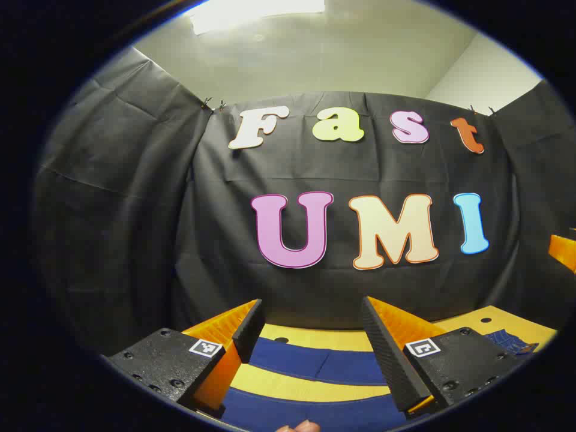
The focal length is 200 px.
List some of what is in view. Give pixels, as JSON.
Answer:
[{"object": "table", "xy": [501, 321]}]

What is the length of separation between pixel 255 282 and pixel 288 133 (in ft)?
1.33

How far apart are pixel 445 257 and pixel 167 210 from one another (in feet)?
2.42

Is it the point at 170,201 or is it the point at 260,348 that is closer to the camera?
the point at 260,348

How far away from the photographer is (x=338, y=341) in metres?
0.33

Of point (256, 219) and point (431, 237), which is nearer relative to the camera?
point (431, 237)

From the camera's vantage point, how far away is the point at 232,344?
3.00 inches

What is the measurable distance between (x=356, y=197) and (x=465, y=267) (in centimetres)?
30.8

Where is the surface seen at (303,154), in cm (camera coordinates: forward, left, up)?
(41.2, -3.3, 15.8)

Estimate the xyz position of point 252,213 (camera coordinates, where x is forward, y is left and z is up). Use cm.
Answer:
(41.9, 7.9, 0.5)

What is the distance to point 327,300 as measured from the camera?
358 mm

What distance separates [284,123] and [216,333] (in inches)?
19.43

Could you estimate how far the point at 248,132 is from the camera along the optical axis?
46.6 centimetres

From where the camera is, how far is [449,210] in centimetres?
29.5

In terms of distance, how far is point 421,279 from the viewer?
0.30 meters

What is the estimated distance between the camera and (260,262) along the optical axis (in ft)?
1.32

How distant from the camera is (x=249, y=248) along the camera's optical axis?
1.355 feet
